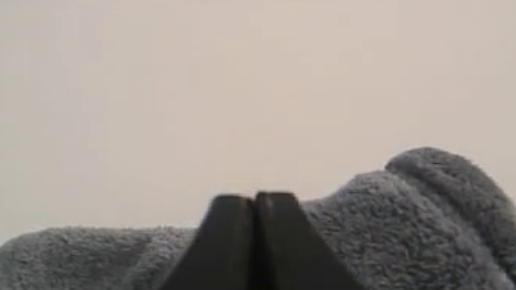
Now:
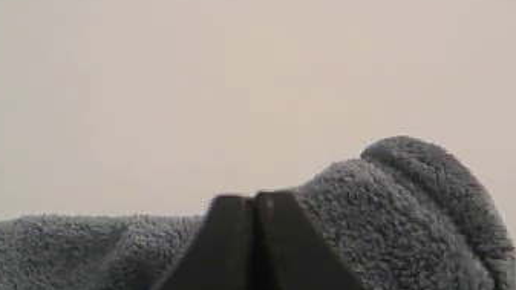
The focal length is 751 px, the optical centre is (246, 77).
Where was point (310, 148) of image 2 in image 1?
[331, 158]
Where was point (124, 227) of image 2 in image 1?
[148, 239]
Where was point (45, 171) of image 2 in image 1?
[68, 183]
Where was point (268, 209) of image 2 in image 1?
on the gripper
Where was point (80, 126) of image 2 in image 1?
[103, 138]
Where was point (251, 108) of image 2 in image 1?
[273, 119]
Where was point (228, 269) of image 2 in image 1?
on the gripper
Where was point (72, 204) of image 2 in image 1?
[95, 216]
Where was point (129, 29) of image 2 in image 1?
[151, 42]
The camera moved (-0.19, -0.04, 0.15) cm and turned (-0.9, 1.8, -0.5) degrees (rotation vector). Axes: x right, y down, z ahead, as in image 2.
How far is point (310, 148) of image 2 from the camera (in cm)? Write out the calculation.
Same point in image 1: (331, 158)
Lens distortion: small
Without the rotation = (331, 158) rotated by (0.9, -1.8, 0.5) degrees = (306, 146)
Shift in x = 306 − 310 = -4 px, too small to triangulate
Depth by eye ≈ 45.2 cm
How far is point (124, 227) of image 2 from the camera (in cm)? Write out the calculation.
Same point in image 1: (148, 239)
Lens distortion: small
Without the rotation = (148, 239) rotated by (0.9, -1.8, 0.5) degrees = (123, 226)
Shift in x = 123 − 124 = -1 px, too small to triangulate
Depth by eye ≈ 29.9 cm
